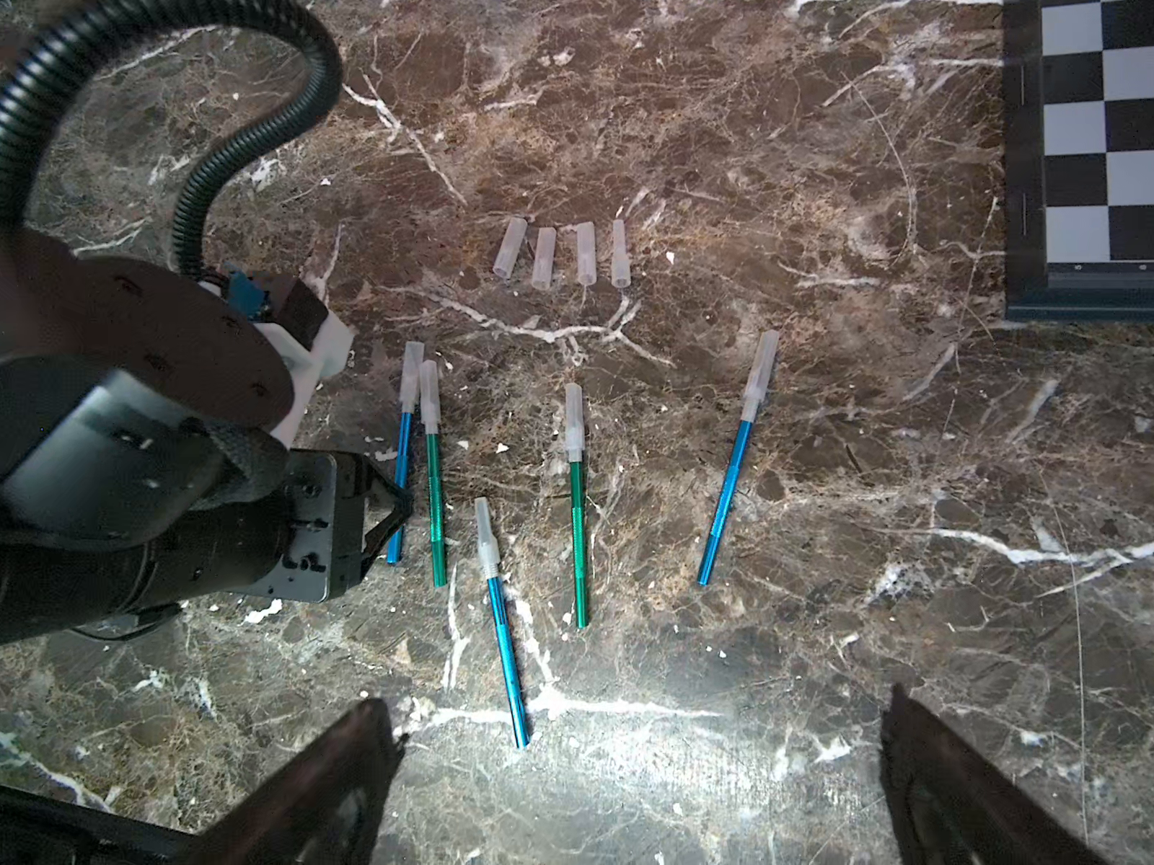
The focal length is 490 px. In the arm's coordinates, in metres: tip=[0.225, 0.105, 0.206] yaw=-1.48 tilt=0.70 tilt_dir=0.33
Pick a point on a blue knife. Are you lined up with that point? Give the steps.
Blue knife: at (505, 644)
Spot straight below the gripper: (697, 611)
Offset right in the image ≈ -0.117 m
Offset up in the image ≈ -0.021 m
Image right, in the arm's axes = (cos(yaw), sin(yaw)) = (cos(-1.48), sin(-1.48)) = (0.091, -0.996)
Image up, in the arm's axes = (-sin(yaw), cos(yaw)) = (0.996, 0.091)
Move = offset right * image right + offset up * image up = -0.117 * (0.091, -0.996) + (-0.021) * (0.996, 0.091) = (-0.032, 0.115) m
New position = tip + move = (0.225, 0.105) + (-0.032, 0.115) = (0.193, 0.220) m
Length of the move = sqrt((-0.032)^2 + 0.115^2) = 0.119 m
Lined up (within 0.02 m)? 0.119 >= 0.02, so no
